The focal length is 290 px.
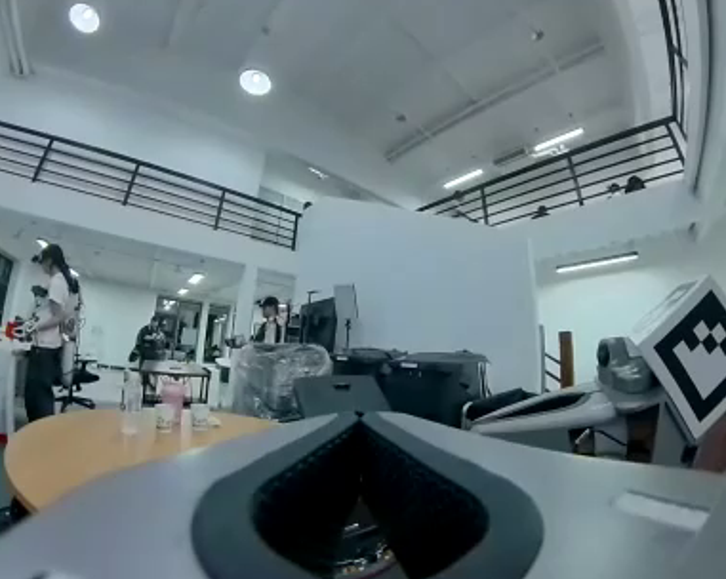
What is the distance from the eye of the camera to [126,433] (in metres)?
0.71

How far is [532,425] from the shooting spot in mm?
167

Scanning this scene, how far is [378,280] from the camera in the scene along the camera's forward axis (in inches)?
134.12

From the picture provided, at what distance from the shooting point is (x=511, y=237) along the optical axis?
7.668 feet

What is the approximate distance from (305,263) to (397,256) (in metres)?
2.05

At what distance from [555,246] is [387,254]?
2.68 metres

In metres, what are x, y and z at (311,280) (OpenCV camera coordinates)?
(-0.818, -0.135, 4.518)

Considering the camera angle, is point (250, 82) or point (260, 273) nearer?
point (250, 82)

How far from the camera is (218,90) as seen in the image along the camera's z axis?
452.7cm

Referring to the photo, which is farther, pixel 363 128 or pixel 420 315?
pixel 363 128

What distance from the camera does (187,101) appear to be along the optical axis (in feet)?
13.95

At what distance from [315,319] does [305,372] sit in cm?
186.6

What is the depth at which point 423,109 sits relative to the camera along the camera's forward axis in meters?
5.55

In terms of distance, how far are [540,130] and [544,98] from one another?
1042 millimetres

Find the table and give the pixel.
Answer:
(86, 448)

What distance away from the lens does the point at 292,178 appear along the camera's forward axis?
6.87m

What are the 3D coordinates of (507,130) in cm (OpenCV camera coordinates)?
(343.3, -373.4, 581.9)

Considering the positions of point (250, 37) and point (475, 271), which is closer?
point (475, 271)
